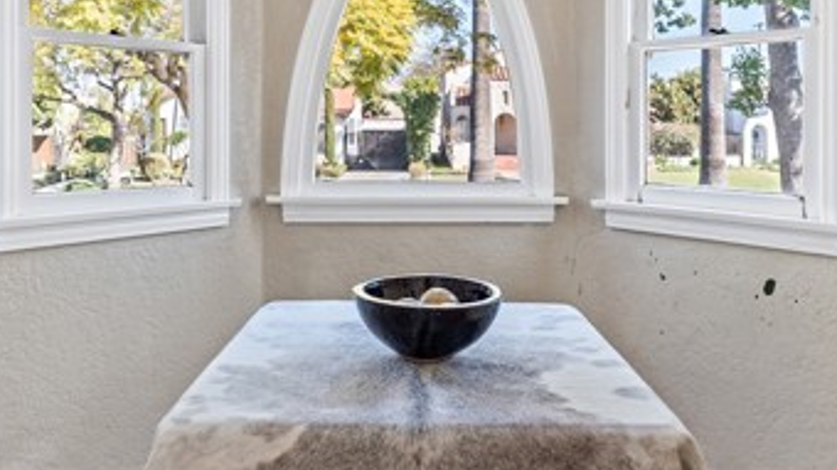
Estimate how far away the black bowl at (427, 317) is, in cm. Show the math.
Edge pixels: (354, 304), (502, 304)
True size: about 30.2 cm
Apparent size = 502 - 354 = 148 px
Focal length: about 730 px
Depth = focal length * true size / apparent size = 730 * 30.2 / 148 = 149.0 cm
